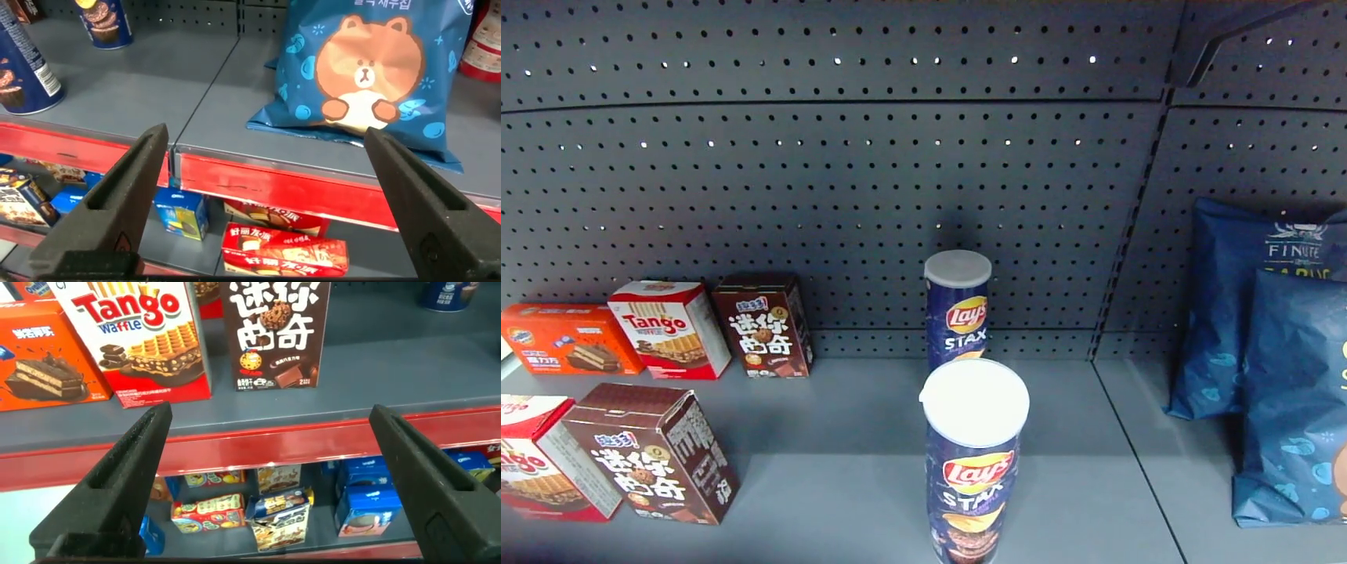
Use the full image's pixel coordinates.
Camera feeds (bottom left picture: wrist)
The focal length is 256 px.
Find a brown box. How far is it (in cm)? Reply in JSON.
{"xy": [273, 333], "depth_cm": 23.2}
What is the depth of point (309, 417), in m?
0.250
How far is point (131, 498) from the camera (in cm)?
8.3
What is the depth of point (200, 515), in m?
0.538
